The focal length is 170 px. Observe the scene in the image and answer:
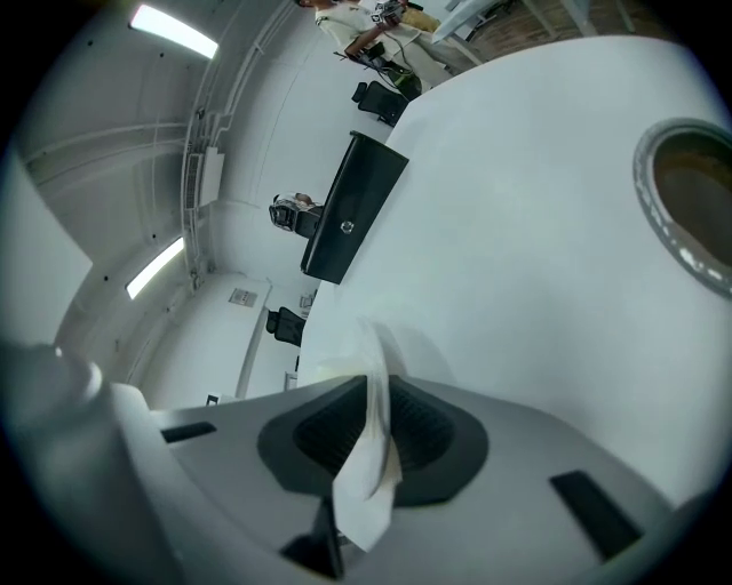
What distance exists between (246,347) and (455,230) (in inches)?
135.94

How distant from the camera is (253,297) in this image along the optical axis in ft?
10.743

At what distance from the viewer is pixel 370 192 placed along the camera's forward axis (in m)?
0.215

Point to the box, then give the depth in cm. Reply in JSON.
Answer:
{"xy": [350, 206], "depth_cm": 22.6}

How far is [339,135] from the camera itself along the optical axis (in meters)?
2.212

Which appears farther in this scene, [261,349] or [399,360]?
[261,349]

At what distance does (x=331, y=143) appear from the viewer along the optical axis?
2.279 m

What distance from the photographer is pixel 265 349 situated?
275.4cm

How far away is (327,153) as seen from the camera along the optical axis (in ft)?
7.810

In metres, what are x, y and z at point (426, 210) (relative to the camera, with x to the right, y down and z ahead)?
(0.047, -0.068, 0.134)

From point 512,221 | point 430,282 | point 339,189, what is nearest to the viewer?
point 512,221

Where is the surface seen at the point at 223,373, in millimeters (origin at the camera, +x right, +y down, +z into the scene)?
(-2325, 1298, 2092)

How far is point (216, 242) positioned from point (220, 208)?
31.23 inches

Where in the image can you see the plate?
(374, 393)

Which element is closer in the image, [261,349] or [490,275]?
[490,275]

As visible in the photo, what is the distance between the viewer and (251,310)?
3057 millimetres

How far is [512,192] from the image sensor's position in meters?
0.066

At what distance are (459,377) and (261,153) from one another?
11.997 feet

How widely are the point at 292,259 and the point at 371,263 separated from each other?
148.76 inches
